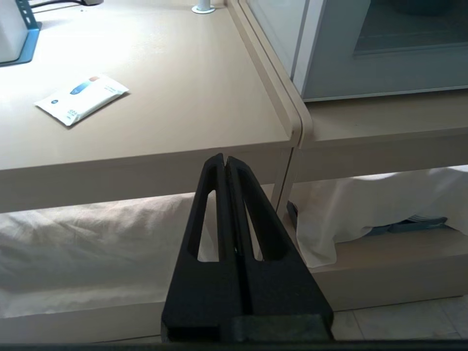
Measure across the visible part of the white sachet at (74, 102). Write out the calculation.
Physical span ~ 12.0 cm
Opposite edges: (51, 114), (116, 81)
Span in the image = sqrt((116 - 51)**2 + (114 - 81)**2) = 73 px
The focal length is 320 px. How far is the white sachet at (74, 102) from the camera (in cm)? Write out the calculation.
Depth = focal length * physical span / span in the image = 320 * 12.0 / 73 = 52.6 cm
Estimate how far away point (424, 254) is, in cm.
86.0
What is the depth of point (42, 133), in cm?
47.1
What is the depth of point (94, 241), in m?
0.761
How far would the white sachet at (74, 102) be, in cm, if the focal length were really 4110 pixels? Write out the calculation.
Depth = focal length * physical span / span in the image = 4110 * 12.0 / 73 = 675.6 cm
